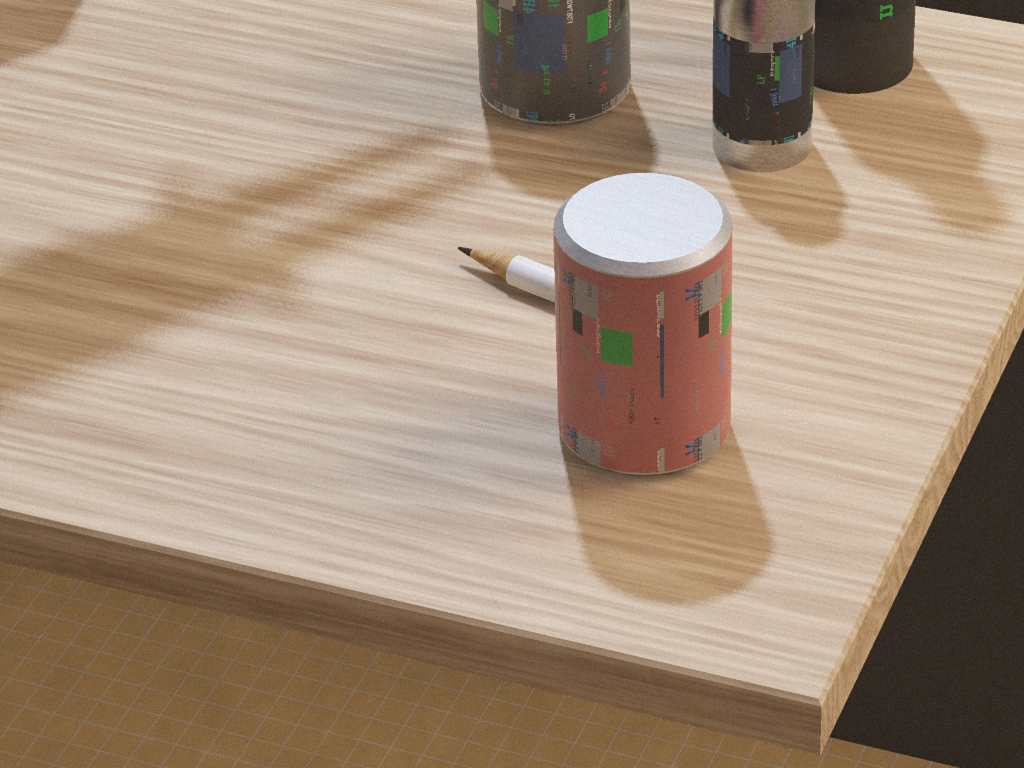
The image puts the can @ (643, 323) at a depth of 5.0 ft.
The image puts the spot at pixel (579, 428) at a depth of 5.1 ft.
The image puts the spot at pixel (594, 372) at a depth of 5.1 ft.
The image puts the spot at pixel (279, 82) at a depth of 6.0 ft.
The image puts the spot at pixel (166, 185) at a depth of 5.8 ft.
The image puts the spot at pixel (682, 162) at a depth of 5.8 ft.
The spot at pixel (166, 185) and the can @ (643, 323) sit about 1.1 ft from each other.
From the camera's viewpoint, the closer of the spot at pixel (929, 0) and the spot at pixel (497, 19) is the spot at pixel (497, 19).
